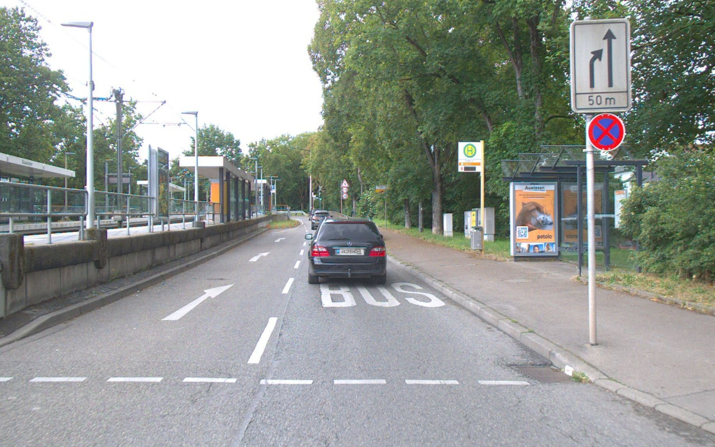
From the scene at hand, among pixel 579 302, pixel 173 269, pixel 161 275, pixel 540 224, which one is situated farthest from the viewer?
pixel 540 224

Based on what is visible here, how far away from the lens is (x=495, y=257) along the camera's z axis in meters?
19.4

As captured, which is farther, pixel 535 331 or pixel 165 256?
pixel 165 256

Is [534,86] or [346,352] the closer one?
[346,352]

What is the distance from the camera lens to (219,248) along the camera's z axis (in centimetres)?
2429

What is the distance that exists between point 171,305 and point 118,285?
2081 mm

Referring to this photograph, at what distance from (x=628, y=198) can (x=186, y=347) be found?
9.57 meters

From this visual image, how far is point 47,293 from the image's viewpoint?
973 cm

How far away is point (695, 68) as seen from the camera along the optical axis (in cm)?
1581

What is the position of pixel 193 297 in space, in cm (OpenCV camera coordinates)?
(-309, 134, 1189)

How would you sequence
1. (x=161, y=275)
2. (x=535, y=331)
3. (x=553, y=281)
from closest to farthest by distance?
(x=535, y=331) → (x=553, y=281) → (x=161, y=275)

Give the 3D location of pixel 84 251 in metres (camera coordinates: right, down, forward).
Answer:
(-4.76, 0.47, 10.98)

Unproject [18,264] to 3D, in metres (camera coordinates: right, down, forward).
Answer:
(-4.60, 0.53, 8.54)

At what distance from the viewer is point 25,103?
52.2 meters

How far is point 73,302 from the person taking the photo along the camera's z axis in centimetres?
1001

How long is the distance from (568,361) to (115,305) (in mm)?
7585

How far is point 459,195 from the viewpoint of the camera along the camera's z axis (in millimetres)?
43030

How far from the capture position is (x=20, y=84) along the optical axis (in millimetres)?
50889

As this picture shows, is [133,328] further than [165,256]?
No

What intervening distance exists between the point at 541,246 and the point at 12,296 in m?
13.6

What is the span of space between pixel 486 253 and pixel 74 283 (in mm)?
13084

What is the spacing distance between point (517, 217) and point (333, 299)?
8042 mm

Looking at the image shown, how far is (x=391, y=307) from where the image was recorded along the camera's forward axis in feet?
35.2
